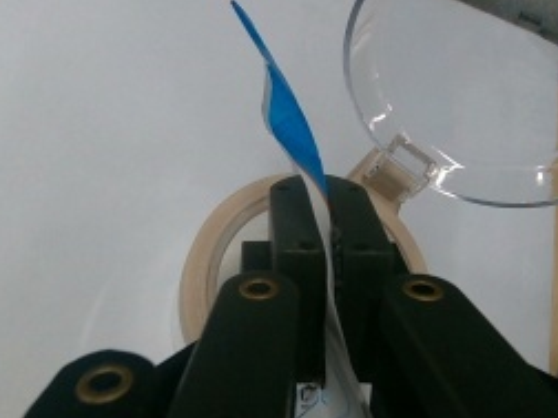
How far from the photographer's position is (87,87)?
250mm

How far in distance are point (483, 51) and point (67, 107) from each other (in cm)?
26.6

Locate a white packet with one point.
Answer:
(288, 118)

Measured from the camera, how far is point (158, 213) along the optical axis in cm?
23.7

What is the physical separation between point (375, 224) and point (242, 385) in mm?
50

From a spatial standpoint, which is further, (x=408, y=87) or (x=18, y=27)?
(x=408, y=87)

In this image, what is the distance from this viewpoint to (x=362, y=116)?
0.467 feet

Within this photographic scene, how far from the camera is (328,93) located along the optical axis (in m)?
0.286

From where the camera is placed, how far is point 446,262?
26.7 centimetres

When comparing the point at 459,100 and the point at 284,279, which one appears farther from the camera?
the point at 459,100

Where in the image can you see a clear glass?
[521, 85]

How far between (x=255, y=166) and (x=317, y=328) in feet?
0.577

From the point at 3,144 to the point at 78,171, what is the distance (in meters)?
0.037

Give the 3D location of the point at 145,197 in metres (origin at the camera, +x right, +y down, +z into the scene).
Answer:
(-0.066, -0.005, 0.237)

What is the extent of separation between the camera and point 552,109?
32.9cm

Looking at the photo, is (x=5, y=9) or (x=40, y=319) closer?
(x=40, y=319)

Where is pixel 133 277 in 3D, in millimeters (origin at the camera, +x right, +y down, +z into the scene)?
(-68, 32, 223)

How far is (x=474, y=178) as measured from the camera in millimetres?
142

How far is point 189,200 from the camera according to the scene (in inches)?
9.55
